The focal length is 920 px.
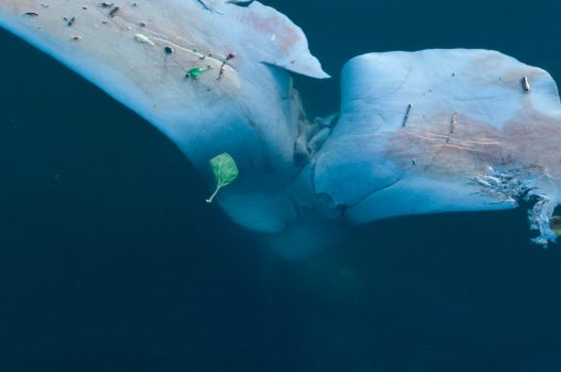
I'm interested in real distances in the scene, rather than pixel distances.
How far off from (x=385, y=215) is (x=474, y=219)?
1.45ft

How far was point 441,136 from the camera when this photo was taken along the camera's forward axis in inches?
168

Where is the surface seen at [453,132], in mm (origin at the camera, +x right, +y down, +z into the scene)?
(816, -252, 4287)

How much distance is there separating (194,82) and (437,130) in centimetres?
116

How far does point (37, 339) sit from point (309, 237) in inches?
51.3

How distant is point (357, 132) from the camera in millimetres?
4333

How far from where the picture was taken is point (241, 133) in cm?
431

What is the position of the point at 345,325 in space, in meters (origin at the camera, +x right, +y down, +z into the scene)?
(0.30, 0.64, 4.28)

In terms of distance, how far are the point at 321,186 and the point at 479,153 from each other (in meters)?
0.76

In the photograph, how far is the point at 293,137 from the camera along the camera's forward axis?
4434mm

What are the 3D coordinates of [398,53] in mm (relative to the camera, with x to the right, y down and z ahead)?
(590, -660, 4527)

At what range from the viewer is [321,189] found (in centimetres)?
433

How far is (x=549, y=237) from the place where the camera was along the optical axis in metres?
4.22

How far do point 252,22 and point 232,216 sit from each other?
970 mm

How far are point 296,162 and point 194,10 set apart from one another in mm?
911

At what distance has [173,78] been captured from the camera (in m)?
4.30

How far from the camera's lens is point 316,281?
4350 millimetres

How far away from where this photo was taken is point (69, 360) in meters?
4.28
